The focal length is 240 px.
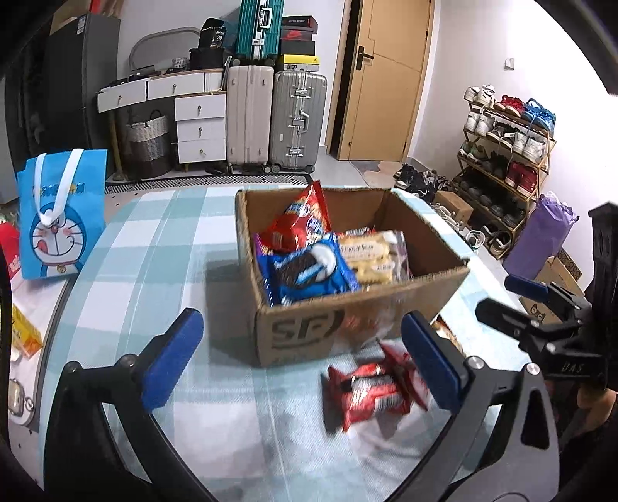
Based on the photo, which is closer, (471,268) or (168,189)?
(471,268)

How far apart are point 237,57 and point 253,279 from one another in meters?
2.021

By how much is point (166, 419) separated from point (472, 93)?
8.195ft

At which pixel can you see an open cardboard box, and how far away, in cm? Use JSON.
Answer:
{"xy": [348, 309], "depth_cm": 19.9}

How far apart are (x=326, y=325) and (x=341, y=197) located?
212 mm

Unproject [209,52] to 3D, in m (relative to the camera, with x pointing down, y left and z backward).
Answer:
(-1.530, 0.738, -1.345)

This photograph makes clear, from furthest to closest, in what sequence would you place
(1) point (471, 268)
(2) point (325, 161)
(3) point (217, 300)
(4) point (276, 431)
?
(2) point (325, 161) > (1) point (471, 268) > (3) point (217, 300) > (4) point (276, 431)

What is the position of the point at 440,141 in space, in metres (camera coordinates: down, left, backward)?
(-1.250, -1.707, -2.388)

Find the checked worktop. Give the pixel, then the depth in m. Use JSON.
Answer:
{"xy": [155, 270], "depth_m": 0.355}

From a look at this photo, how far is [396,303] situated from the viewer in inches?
8.58

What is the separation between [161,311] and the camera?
11.73 inches

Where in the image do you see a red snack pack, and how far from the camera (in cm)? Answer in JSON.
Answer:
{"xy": [371, 394], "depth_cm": 20.7}

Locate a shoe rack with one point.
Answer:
(506,154)

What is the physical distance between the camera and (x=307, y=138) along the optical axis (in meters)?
1.837

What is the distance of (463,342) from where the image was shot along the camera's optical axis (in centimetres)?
30.0

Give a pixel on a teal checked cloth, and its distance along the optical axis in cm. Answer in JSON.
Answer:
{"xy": [155, 246], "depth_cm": 40.0}

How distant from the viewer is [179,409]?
0.196 m

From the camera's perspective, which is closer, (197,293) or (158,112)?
(197,293)

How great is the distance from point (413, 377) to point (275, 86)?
1946 mm

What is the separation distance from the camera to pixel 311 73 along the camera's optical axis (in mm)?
1563

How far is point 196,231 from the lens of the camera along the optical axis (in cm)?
45.0

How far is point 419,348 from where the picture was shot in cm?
8.5
